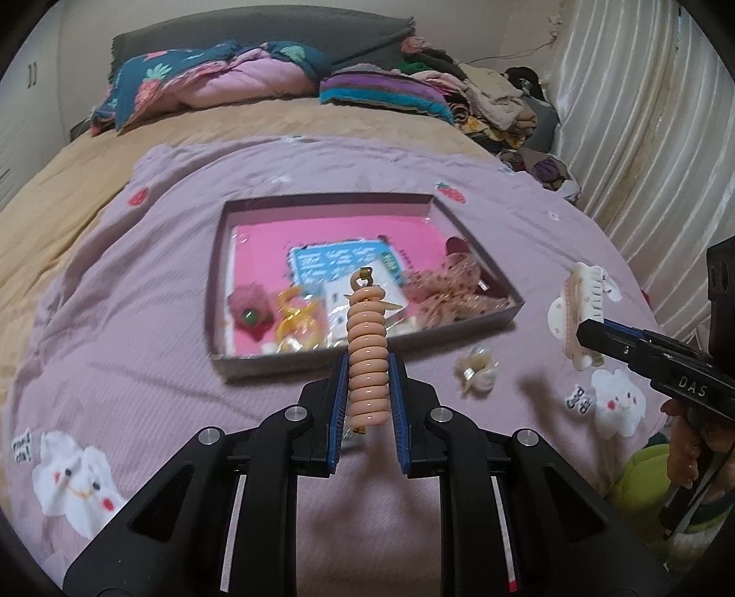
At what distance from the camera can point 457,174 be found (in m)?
0.573

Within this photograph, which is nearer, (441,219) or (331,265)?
(331,265)

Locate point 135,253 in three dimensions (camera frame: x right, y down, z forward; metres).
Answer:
(-0.280, -0.048, 0.256)

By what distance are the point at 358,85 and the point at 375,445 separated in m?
1.219

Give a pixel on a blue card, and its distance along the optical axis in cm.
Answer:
[342, 261], 31.3 cm

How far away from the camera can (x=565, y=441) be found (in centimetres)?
20.0

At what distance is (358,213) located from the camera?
388mm

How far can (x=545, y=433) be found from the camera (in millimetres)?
206

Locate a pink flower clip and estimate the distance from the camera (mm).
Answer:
[250, 312], 221 mm

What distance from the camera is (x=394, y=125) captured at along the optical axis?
0.839 metres

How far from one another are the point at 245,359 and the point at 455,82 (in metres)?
1.803

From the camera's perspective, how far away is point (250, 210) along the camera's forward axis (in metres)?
0.331

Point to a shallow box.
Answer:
(473, 248)

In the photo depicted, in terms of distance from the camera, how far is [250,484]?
51 mm

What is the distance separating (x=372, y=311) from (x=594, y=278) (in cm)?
16.1

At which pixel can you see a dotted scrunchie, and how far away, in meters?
(453, 285), 0.284 meters

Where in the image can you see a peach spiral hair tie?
(366, 362)

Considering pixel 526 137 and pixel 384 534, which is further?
pixel 526 137

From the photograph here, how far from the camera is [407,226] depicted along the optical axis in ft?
1.295

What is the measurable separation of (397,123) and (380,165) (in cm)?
48.6

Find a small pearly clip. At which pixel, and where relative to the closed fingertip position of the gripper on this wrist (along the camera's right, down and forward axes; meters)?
(477, 372), offset (0.093, 0.032, 0.086)

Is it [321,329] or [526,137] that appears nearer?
[321,329]

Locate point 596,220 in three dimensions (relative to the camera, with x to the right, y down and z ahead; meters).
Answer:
(1.348, -0.425, 1.208)
